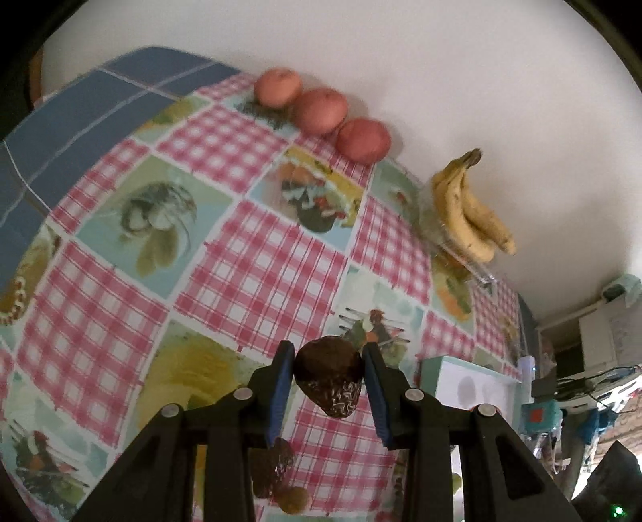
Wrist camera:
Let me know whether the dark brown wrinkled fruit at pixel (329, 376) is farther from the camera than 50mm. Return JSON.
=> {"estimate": true}
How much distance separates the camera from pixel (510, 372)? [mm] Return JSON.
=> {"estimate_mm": 365}
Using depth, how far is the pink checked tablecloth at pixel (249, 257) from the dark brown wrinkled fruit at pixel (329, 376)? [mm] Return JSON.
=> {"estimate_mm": 139}
